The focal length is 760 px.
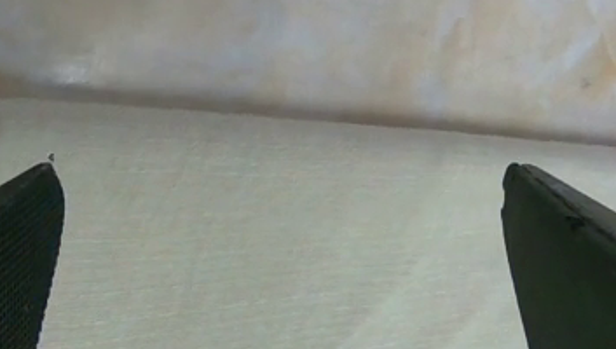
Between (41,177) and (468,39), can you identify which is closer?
(41,177)

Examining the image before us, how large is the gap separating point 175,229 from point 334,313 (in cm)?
8.0

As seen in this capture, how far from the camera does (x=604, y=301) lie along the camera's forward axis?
0.105m

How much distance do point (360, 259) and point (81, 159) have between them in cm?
11.6

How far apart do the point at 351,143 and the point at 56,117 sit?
0.329ft

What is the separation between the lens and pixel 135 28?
186 mm

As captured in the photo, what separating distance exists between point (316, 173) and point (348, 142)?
15 millimetres

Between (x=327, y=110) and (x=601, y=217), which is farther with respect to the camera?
(x=327, y=110)

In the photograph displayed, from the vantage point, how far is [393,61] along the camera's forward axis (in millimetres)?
246

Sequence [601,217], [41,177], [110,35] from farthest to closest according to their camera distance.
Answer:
[110,35]
[41,177]
[601,217]

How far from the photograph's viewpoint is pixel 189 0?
193 millimetres

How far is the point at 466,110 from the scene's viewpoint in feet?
0.913

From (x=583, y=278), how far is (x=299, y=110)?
130mm

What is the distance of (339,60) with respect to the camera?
0.232 meters

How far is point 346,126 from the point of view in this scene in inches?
9.61

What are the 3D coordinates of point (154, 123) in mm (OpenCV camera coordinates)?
(-41, -14, 200)

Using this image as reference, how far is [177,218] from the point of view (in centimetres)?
21.6

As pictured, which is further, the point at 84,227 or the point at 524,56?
the point at 524,56

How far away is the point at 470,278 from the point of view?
0.319 metres

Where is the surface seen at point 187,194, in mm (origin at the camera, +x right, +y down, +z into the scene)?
(-34, 5, 215)

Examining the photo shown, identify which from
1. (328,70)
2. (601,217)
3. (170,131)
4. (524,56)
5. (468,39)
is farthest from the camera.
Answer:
(524,56)

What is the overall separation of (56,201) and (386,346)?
0.183 meters

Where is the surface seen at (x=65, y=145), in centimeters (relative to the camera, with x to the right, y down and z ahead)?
(-6.1, -0.7, 18.7)
